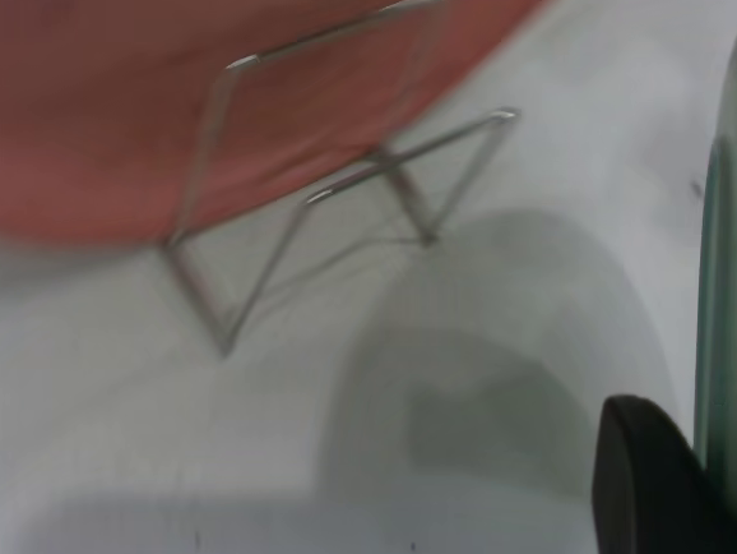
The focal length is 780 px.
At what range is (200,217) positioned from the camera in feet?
0.676

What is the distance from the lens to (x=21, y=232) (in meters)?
0.199

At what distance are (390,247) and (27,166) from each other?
93mm

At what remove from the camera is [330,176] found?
21.4 centimetres

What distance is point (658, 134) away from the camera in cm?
22.8

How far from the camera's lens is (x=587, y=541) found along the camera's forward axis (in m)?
0.203

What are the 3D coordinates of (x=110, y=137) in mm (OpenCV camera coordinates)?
(-65, -35, 200)

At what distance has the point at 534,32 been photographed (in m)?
0.229

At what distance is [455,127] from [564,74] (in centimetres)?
3.7

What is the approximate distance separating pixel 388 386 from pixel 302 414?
0.023m

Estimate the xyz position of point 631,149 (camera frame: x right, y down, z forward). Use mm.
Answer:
(76, -37, 226)

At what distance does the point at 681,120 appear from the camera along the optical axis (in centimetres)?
23.0

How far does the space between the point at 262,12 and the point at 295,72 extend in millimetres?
17

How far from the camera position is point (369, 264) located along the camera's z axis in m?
0.210

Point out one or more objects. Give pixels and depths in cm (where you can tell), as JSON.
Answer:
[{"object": "wire plate rack", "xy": [302, 164]}, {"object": "salmon-pink plate", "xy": [163, 74], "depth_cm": 20.2}]

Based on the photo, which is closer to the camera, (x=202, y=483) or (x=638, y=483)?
(x=638, y=483)

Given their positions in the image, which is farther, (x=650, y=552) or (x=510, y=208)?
(x=510, y=208)

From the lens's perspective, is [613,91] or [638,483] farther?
[613,91]
